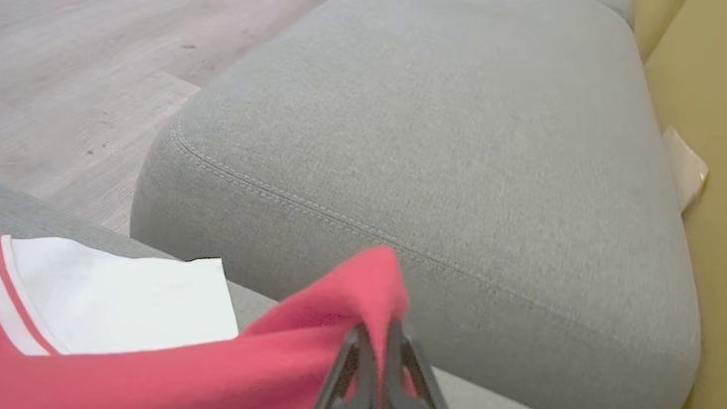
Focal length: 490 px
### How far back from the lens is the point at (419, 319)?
Somewhere near 41.3 centimeters.

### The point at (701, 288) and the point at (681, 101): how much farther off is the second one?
Approximately 34.5 centimeters.

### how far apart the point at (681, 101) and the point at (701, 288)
46.9 centimeters

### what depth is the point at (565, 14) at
The depth is 99.3 centimeters.

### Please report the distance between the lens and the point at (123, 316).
The depth is 24.8 centimeters.

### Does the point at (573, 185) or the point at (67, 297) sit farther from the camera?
The point at (573, 185), by depth.

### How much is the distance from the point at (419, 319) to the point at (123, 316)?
24.2 centimeters

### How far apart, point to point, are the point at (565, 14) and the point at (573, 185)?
It comes to 61.0 centimeters.

